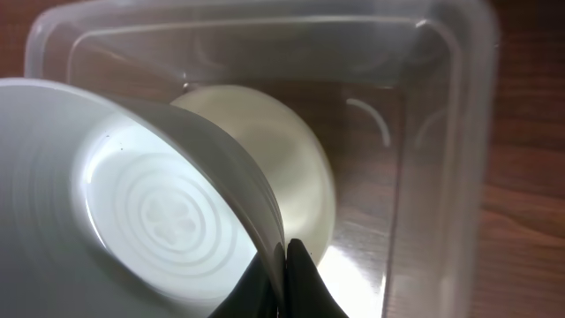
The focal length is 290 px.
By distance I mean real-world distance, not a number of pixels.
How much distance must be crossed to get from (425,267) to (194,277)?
13.8cm

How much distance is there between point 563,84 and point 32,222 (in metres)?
0.261

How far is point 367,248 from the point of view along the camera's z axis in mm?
184

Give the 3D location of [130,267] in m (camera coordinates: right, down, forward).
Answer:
(-0.066, 0.048, 0.126)

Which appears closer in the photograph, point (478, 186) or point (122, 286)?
point (122, 286)

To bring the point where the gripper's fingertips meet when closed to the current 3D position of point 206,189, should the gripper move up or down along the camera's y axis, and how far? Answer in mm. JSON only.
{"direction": "up", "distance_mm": 23}

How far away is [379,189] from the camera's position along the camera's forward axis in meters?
0.180

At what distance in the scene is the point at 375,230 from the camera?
0.597ft

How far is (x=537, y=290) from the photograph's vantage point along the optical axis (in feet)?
0.518

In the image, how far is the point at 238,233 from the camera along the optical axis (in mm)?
109

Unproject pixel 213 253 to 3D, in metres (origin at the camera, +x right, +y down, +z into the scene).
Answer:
(-0.027, 0.038, 0.114)

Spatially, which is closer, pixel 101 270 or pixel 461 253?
pixel 101 270

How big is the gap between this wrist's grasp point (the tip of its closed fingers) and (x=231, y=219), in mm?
25

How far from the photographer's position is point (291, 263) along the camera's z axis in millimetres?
76

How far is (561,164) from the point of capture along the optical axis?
0.152m

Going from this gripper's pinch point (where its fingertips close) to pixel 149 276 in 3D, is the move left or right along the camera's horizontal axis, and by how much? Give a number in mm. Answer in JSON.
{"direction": "left", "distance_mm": 57}

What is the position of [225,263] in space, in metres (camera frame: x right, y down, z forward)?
(-0.022, 0.042, 0.114)

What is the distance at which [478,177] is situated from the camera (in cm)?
16.4

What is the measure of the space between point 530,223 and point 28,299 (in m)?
0.245

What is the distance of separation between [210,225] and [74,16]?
10.7 cm

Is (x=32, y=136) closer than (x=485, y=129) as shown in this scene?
Yes

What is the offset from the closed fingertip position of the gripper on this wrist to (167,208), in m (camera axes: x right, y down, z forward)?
(-0.045, -0.014, 0.019)

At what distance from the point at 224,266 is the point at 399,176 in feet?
0.390

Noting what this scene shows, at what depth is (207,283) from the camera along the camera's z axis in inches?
4.69

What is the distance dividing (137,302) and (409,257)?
0.152m
